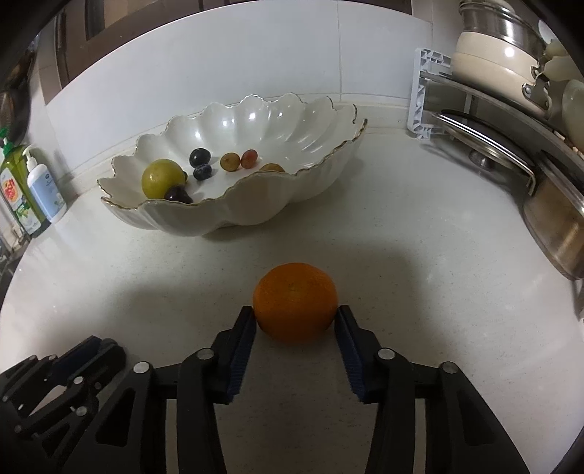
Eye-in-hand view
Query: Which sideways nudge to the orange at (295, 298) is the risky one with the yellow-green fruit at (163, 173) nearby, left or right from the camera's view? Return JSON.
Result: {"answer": "left"}
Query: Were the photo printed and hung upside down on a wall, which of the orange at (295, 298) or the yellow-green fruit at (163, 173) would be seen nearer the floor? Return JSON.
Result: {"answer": "the yellow-green fruit"}
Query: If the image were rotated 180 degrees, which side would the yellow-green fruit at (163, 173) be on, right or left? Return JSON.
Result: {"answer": "right"}
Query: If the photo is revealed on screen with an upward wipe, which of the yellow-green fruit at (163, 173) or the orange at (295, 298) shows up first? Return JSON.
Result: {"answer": "the orange"}
